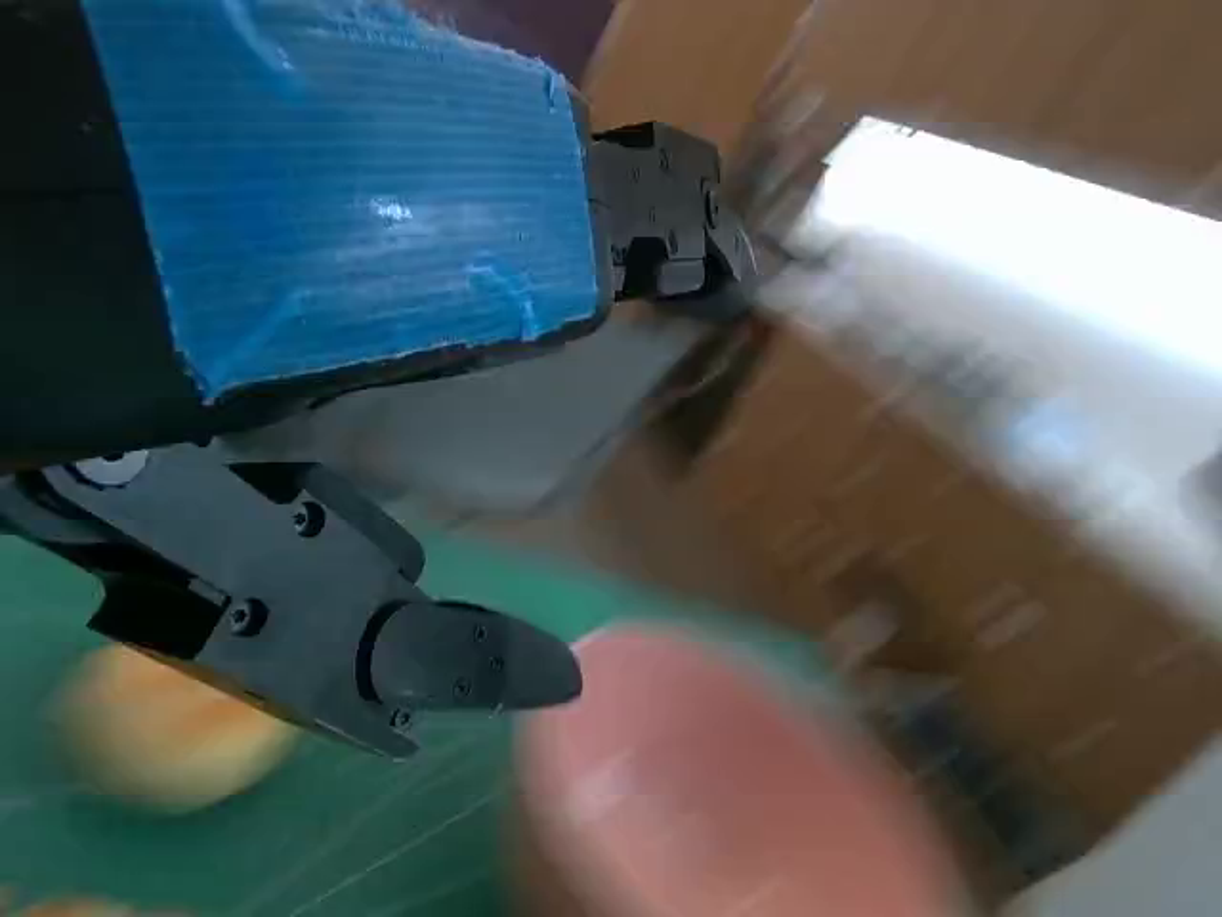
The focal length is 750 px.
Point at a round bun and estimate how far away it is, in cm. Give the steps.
Location: (163, 717)
Endpoints: (60, 695), (254, 785)
Size in pixels = √((254 - 60)² + (785 - 695)²) = 214 px
True size ≈ 8.6 cm
Depth = focal length · true size / size in pixels = 750 · 8.6 / 214 = 30.1 cm
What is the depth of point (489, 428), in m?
1.062
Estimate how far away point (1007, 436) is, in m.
2.045
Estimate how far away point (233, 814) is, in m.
0.293
